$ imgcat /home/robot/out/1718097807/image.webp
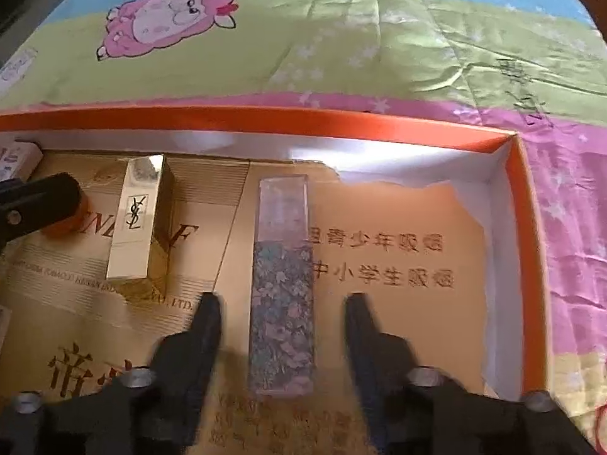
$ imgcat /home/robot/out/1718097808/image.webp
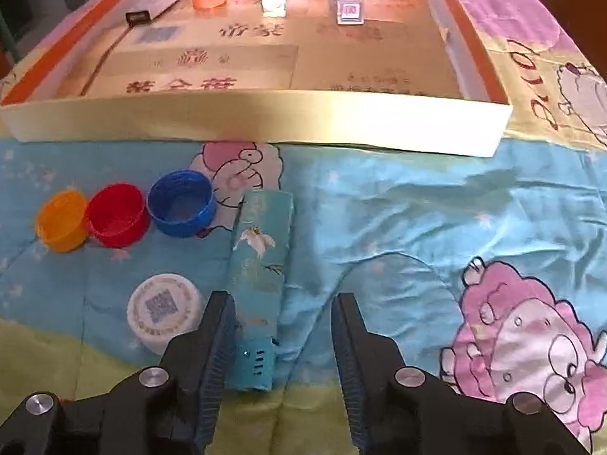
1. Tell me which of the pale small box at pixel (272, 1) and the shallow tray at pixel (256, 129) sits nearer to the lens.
The shallow tray.
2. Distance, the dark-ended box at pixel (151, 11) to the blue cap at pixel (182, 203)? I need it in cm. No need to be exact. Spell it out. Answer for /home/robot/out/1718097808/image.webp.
Twenty-two centimetres.
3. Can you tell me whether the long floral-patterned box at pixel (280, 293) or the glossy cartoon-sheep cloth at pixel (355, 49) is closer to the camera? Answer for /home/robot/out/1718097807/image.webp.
The long floral-patterned box.
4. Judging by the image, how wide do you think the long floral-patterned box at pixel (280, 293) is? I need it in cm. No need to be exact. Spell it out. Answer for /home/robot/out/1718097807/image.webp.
Two centimetres.
